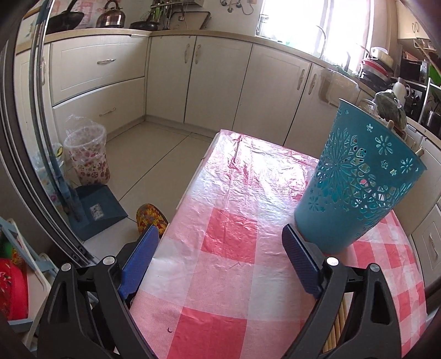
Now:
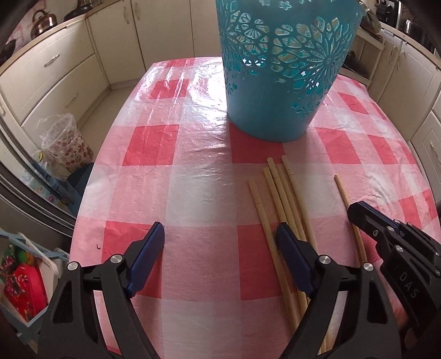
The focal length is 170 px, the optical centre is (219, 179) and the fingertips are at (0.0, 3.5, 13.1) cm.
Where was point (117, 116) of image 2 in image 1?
[192, 186]
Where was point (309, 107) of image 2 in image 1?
[363, 233]
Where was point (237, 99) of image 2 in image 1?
[318, 218]
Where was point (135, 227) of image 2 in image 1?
[218, 318]
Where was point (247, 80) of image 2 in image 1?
[337, 211]
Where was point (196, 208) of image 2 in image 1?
[273, 307]
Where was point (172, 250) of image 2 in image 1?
[251, 339]
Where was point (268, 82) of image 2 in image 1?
[352, 218]
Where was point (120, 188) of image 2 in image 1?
[200, 276]
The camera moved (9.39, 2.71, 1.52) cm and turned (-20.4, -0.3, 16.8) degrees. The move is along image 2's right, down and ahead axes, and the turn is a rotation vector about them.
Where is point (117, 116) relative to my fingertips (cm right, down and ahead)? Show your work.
Same point in image 1: (192, 186)
Lens distortion: too large to triangulate
Estimated depth ≈ 18.6 cm
Right of the camera ≈ -13.5 cm
Down from the camera ≈ -8.3 cm
From the fingertips = (right, down, depth) - fingertips = (-13.5, -8.3, 18.6) - (0.0, 3.5, 13.1) = (-13.5, -11.8, 5.5) cm
Between the fingers? no
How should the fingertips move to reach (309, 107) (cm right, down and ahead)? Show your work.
Same point in image 1: (363, 233)
Lens distortion: too large to triangulate
Estimated depth ≈ 12.8 cm
Right of the camera ≈ 8.1 cm
Down from the camera ≈ -6.5 cm
From the fingertips = (right, down, depth) - fingertips = (8.1, -6.5, 12.8) - (0.0, 3.5, 13.1) = (8.1, -10.0, -0.3) cm
Between the fingers? no
